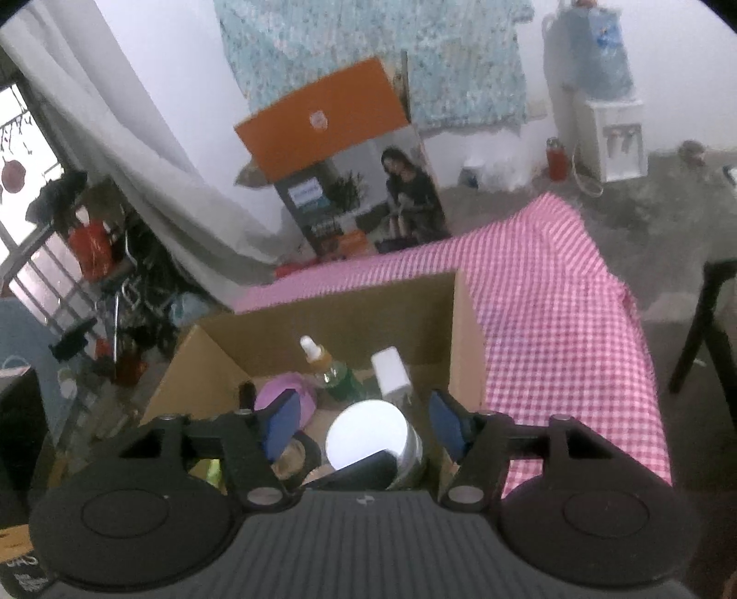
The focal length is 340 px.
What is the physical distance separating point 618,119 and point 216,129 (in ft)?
5.304

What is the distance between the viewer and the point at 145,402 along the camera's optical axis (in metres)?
1.374

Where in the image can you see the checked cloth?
(552, 300)

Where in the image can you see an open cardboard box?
(467, 341)

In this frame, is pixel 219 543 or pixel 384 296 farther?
pixel 384 296

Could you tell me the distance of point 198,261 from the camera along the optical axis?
129.3 centimetres

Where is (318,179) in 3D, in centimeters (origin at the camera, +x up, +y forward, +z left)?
(38.4, 92.5, 13.3)

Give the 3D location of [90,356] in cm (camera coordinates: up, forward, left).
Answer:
(-26.5, 162.3, 171.6)

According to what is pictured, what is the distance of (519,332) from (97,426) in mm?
1787

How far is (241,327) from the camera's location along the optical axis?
360 mm

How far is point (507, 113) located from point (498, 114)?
0.134 feet

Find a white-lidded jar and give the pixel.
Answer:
(366, 436)

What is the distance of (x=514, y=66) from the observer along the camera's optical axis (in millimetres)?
1053

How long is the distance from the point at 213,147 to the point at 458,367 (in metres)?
1.361

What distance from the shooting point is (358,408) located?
0.668 feet

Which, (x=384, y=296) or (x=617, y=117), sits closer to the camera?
(x=384, y=296)

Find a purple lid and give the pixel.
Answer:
(285, 385)

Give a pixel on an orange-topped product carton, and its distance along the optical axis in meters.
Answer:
(350, 171), 0.904 meters

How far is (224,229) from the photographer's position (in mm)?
1177

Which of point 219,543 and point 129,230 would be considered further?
point 129,230

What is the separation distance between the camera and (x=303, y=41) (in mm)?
1122

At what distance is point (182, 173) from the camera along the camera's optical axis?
1.030m

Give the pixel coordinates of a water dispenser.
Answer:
(599, 106)
